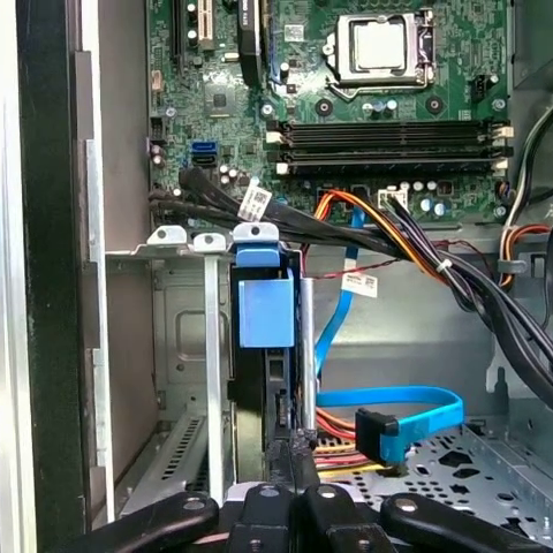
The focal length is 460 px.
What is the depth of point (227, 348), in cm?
18.4
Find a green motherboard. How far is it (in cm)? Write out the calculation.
Pixel: (204, 103)
Edges: (151, 111), (506, 111)
Span in pixels = 506 - 151 = 355 px
Real span ≈ 24.1 cm
Distance = focal length × real span / span in pixels = 460 × 24.1 / 355 = 31.2 cm
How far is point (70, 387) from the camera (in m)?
0.162
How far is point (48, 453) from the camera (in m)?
0.163
